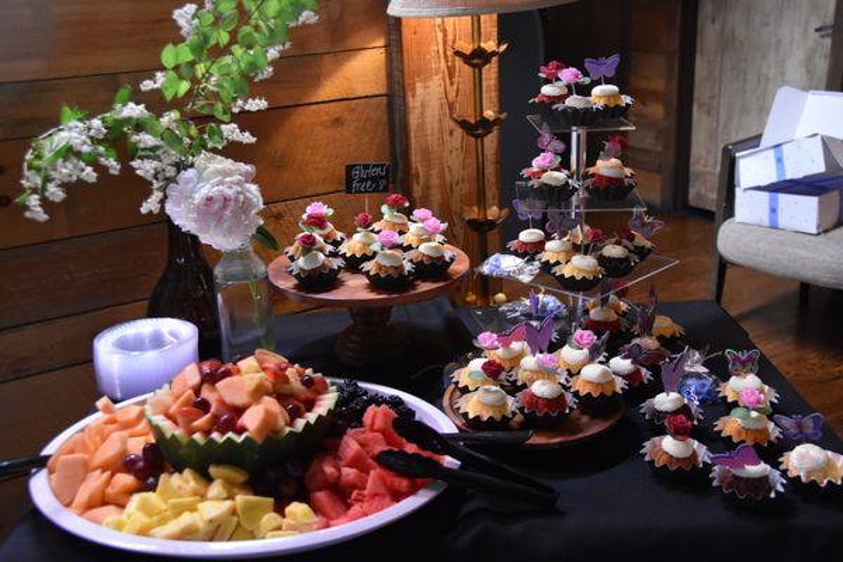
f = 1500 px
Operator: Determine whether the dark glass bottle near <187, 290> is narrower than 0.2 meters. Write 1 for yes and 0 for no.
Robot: 1
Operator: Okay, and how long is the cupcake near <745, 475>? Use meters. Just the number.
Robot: 0.09
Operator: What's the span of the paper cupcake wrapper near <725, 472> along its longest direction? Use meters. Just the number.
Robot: 0.08
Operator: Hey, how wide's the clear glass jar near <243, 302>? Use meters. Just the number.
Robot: 0.08
